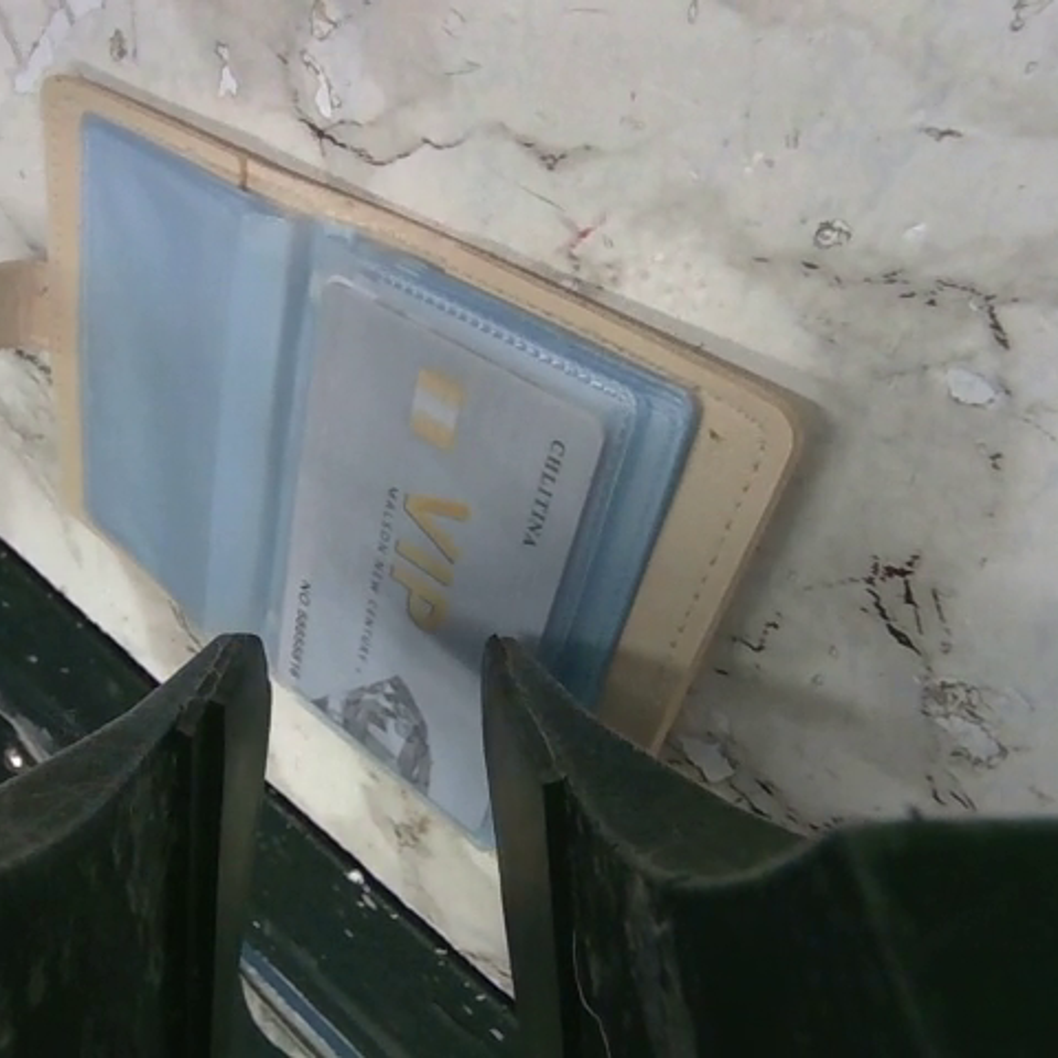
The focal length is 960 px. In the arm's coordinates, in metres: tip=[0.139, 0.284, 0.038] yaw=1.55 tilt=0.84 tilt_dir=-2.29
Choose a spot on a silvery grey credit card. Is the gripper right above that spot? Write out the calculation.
Silvery grey credit card: pixel (439, 541)
Going straight down, the gripper lands at: (439, 619)
Offset right in the picture ~ 0.001 m
Offset up in the picture ~ 0.015 m
Picture right, in the arm's axes = (cos(yaw), sin(yaw)) = (cos(1.55), sin(1.55)) = (0.021, 1.000)
Picture up, in the arm's axes = (-sin(yaw), cos(yaw)) = (-1.000, 0.021)
Move = offset right * picture right + offset up * picture up = 0.001 * (0.021, 1.000) + 0.015 * (-1.000, 0.021) = (-0.015, 0.001) m
Goal = tip + move = (0.139, 0.284) + (-0.015, 0.001) = (0.124, 0.285) m
Distance to move = sqrt((-0.015)**2 + 0.001**2) = 0.015 m
Lined up (within 0.02 m)? 0.015 < 0.02, so yes
